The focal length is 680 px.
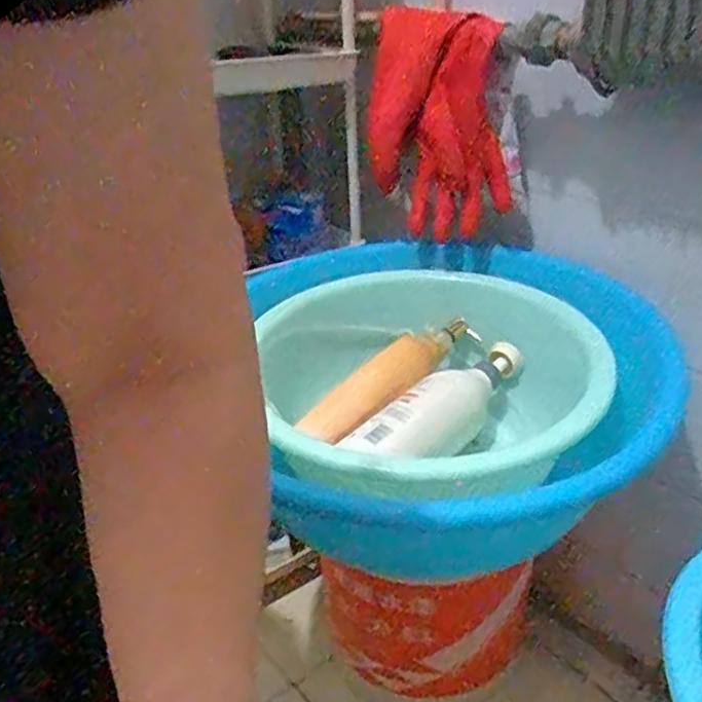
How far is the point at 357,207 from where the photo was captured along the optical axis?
87.7cm

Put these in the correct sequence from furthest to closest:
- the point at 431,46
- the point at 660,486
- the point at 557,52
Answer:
the point at 660,486
the point at 431,46
the point at 557,52

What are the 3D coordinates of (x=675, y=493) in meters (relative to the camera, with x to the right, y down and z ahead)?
(0.384, 0.169, 0.804)

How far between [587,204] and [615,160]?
4.08 inches

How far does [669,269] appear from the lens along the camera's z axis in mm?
663

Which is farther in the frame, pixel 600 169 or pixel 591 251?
pixel 591 251

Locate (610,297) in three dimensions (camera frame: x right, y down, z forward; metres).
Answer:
(0.278, -0.057, 0.731)

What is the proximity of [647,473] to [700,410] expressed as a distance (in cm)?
12.7

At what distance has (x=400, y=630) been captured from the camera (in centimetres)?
78.0

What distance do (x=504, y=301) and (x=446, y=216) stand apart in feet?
0.42

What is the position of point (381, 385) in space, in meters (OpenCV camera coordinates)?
(0.036, 0.041, 0.795)

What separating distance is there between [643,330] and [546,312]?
0.10 metres

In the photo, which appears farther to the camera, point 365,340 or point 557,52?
point 365,340

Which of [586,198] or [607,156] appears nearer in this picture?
[607,156]

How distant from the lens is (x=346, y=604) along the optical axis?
0.82 meters

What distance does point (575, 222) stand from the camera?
2.566 feet

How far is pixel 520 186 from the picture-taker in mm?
809

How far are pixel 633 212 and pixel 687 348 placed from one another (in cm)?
15.0

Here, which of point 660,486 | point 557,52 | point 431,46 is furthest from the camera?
point 660,486

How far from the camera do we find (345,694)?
2.902 feet

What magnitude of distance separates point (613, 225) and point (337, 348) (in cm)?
34.1

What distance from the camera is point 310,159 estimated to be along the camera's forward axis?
89.0 centimetres

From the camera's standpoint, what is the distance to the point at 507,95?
2.407ft
